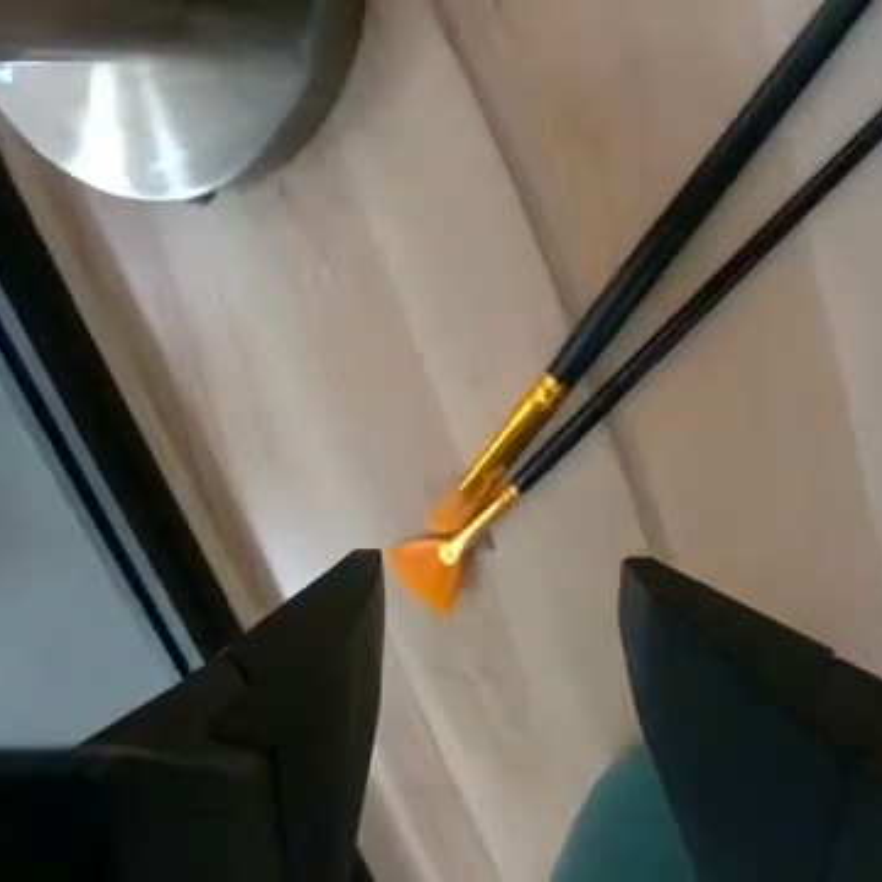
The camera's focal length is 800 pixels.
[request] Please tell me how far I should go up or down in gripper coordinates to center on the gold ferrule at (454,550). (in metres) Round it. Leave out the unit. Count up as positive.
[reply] -0.04
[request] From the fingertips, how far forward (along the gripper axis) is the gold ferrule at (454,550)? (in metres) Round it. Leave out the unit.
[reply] 0.09
